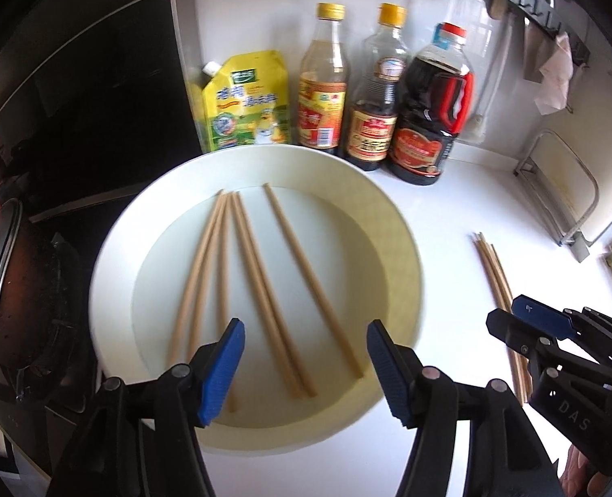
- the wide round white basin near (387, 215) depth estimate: 8.8 inches.
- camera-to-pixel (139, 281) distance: 8.7 inches.
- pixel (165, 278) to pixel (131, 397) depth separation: 6.6 inches.
